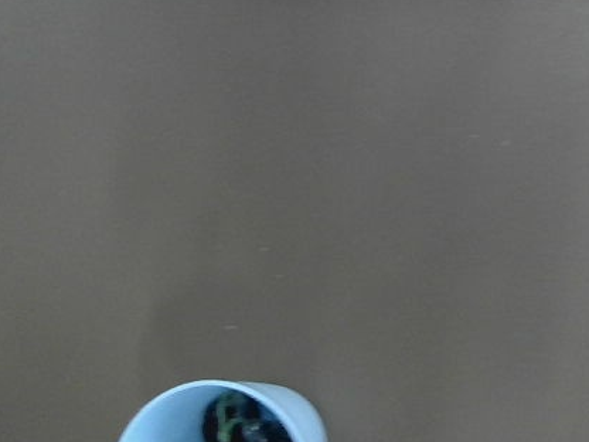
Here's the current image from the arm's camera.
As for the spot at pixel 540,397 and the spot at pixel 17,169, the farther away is the spot at pixel 17,169.
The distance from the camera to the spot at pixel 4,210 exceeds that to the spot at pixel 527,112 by 52 mm.
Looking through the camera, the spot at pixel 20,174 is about 378 mm away.
